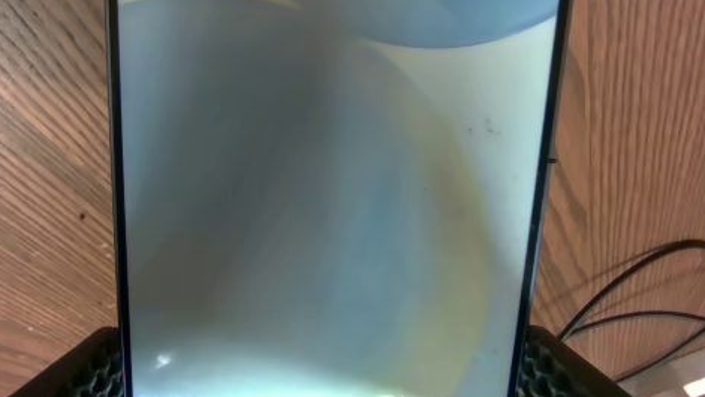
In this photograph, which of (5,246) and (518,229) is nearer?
(518,229)

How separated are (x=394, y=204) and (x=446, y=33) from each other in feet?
0.092

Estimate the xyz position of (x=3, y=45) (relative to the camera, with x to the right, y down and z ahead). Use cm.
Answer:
(-10.5, -4.6, 13.5)

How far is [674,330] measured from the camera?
45.6 centimetres

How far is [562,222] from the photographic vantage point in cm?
28.4

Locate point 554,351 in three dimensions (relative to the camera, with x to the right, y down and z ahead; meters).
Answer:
(0.035, 0.027, 0.090)

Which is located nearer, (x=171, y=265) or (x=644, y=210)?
(x=171, y=265)

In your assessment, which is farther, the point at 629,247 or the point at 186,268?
the point at 629,247

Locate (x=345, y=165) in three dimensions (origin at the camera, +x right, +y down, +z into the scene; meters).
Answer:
(-0.001, -0.005, 0.079)

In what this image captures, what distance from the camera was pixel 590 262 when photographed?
32.6 cm

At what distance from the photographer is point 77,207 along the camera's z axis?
0.185 metres

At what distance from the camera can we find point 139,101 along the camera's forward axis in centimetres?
7.3

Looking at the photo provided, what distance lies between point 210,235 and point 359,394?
0.041m

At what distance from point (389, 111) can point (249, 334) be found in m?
0.046

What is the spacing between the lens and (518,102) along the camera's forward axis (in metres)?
0.079

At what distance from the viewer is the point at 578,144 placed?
9.46 inches

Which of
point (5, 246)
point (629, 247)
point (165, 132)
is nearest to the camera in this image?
point (165, 132)

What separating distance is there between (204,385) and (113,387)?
18mm

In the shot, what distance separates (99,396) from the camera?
0.085 m

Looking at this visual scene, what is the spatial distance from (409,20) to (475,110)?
0.018 meters

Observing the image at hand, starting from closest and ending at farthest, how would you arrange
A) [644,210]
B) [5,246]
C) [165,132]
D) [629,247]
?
[165,132] → [5,246] → [644,210] → [629,247]

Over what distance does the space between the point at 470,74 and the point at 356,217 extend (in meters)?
0.029

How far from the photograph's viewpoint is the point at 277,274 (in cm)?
8.4
